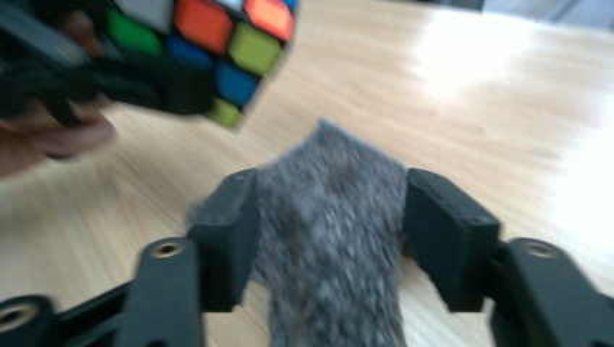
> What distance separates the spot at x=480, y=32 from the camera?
Depth: 37.4 cm.
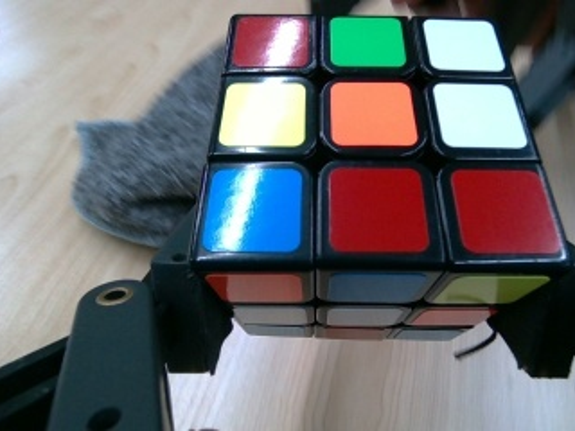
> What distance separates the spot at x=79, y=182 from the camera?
Depth: 19.8 cm.
